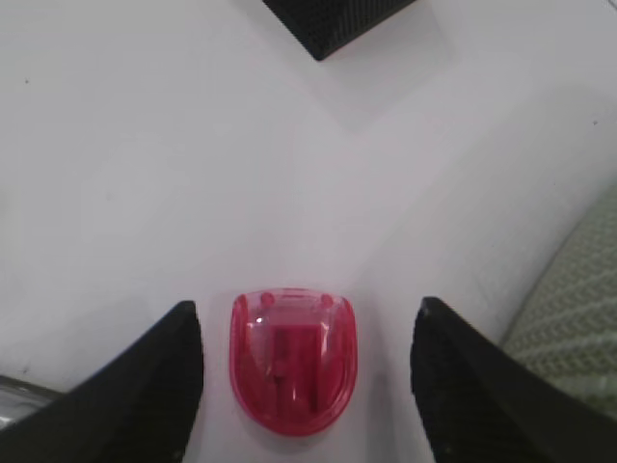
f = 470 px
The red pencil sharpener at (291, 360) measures 37 mm across.
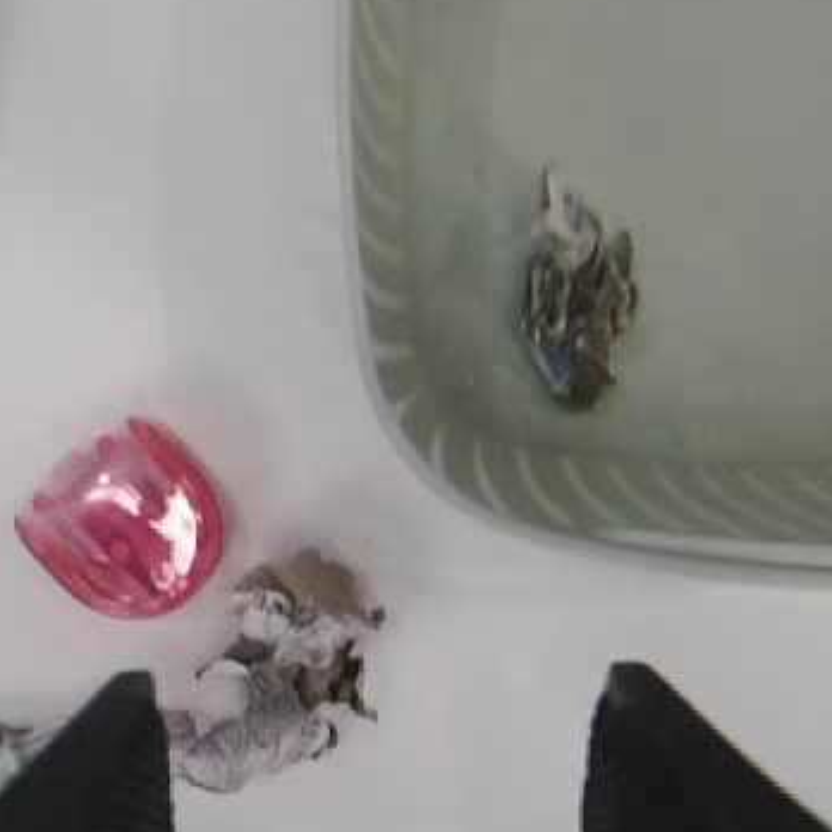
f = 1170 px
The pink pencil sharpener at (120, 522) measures 40 mm across.
